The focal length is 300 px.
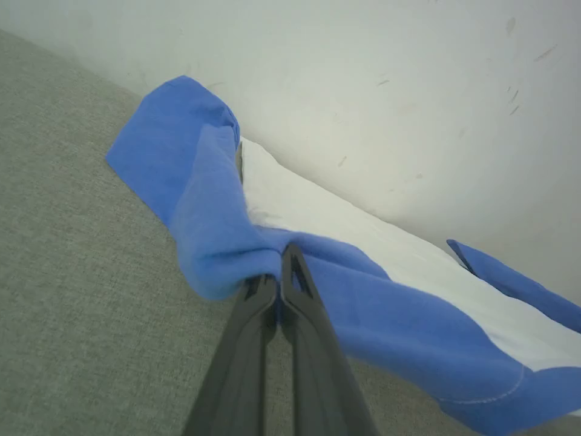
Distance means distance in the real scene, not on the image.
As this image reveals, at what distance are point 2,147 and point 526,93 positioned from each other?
0.559 meters

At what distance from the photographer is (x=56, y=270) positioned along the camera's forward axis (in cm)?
15.5

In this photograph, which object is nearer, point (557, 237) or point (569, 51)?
point (569, 51)

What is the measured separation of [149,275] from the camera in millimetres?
175

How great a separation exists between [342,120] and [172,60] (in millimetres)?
256

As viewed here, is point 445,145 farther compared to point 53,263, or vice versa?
point 445,145

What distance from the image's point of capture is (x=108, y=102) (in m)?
0.258

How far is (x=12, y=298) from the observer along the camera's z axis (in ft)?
0.456

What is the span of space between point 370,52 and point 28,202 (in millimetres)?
385

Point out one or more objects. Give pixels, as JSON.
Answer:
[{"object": "garment", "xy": [387, 254]}]

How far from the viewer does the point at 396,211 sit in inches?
22.00

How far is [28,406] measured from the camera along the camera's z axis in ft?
0.395

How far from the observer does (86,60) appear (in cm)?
41.3

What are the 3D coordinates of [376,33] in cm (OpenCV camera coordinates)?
(10.5, -22.8, 35.6)

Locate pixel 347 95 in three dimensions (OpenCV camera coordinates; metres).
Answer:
(0.080, -0.172, 0.416)

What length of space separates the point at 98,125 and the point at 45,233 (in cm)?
11.0

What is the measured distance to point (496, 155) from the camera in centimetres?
45.9

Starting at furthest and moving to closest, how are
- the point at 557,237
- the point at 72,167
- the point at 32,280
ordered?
the point at 557,237, the point at 72,167, the point at 32,280
